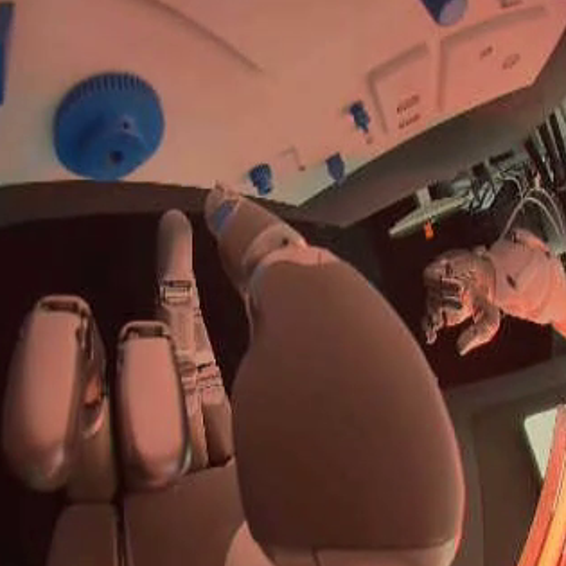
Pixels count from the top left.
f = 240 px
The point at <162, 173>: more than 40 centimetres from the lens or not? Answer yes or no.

no

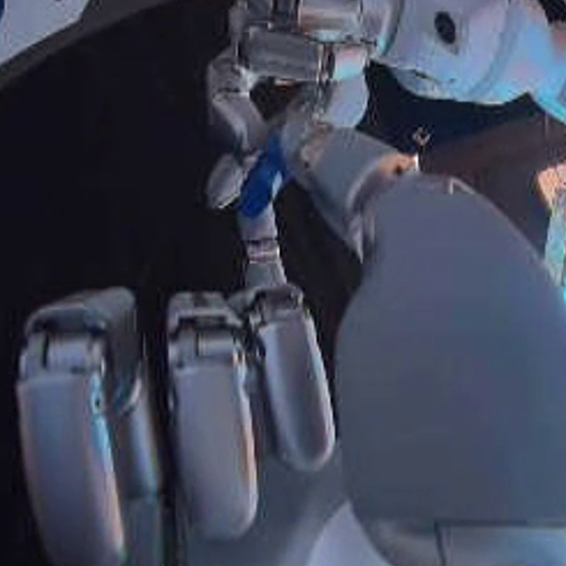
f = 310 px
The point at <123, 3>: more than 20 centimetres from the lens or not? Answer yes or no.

yes

